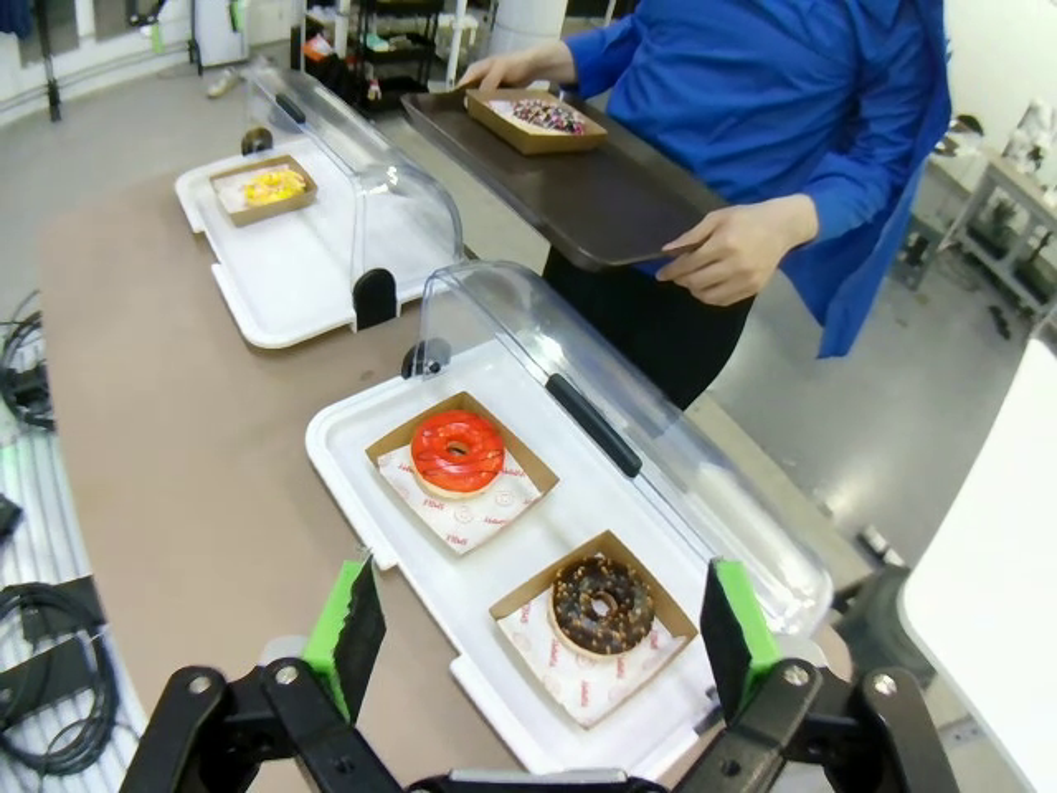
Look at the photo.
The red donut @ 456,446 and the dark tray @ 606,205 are 29.9 cm apart.
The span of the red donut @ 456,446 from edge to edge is 8.9 cm.
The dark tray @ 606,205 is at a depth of 61.4 cm.
